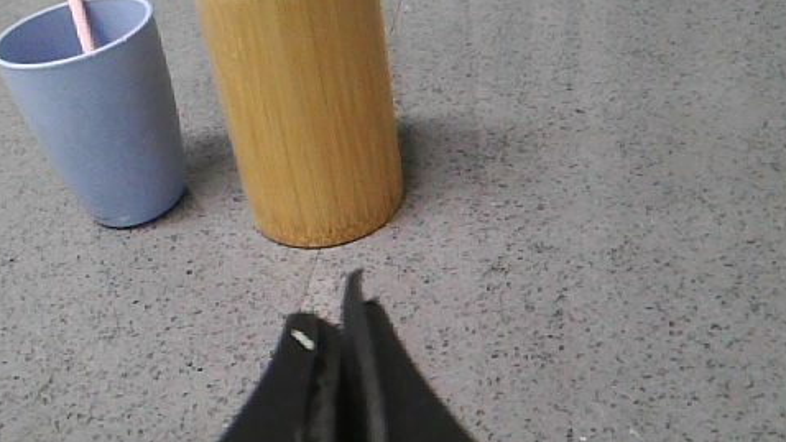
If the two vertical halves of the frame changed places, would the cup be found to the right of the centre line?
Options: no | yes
yes

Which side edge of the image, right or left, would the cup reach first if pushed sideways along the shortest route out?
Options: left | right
left

